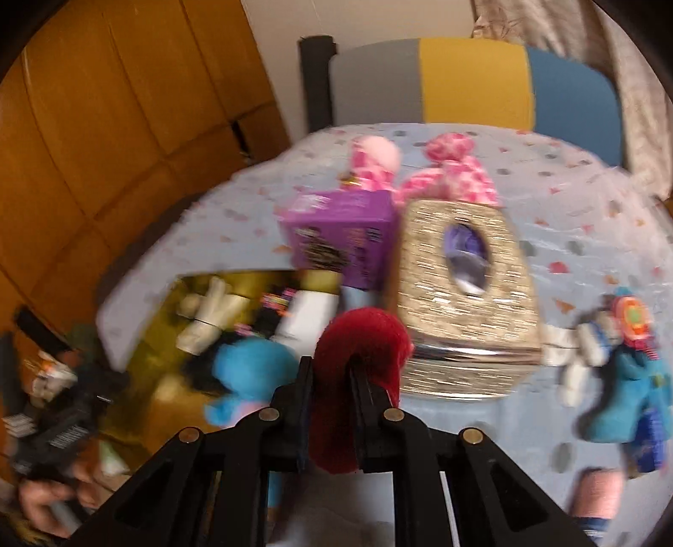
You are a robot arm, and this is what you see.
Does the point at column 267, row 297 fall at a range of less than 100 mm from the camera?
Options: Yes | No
No
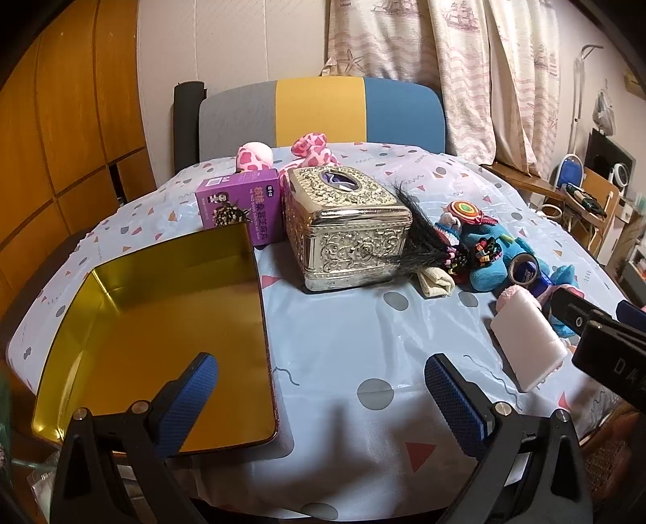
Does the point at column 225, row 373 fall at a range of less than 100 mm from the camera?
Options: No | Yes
No
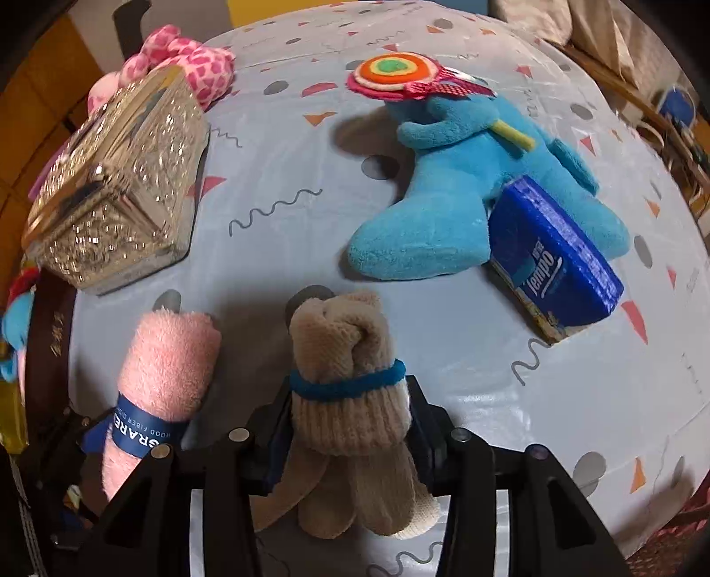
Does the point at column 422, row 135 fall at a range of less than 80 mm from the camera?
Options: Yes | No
No
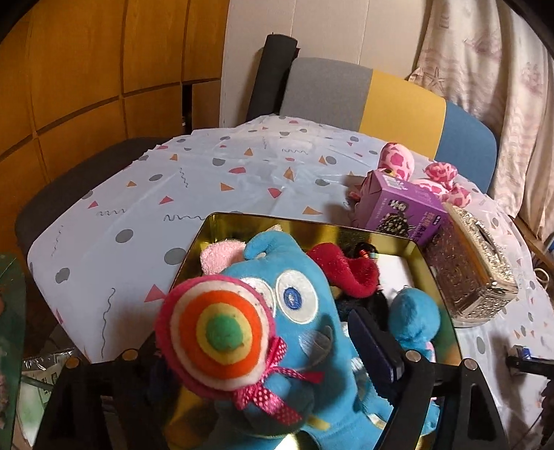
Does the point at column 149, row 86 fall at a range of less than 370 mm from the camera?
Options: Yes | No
No
